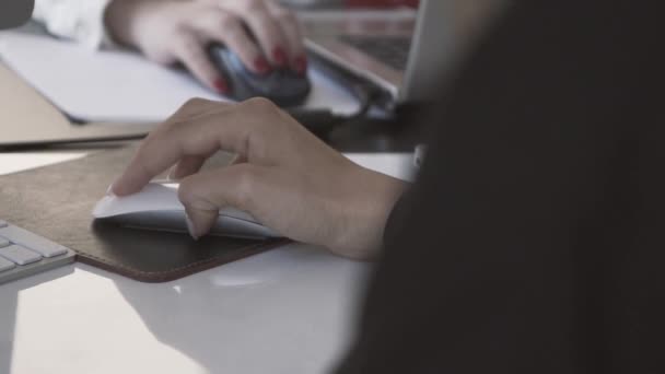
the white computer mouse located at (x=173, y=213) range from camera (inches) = 34
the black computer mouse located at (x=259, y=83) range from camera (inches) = 46
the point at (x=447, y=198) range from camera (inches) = 20
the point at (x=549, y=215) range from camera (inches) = 20
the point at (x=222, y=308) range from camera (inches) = 31
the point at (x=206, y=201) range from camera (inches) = 34
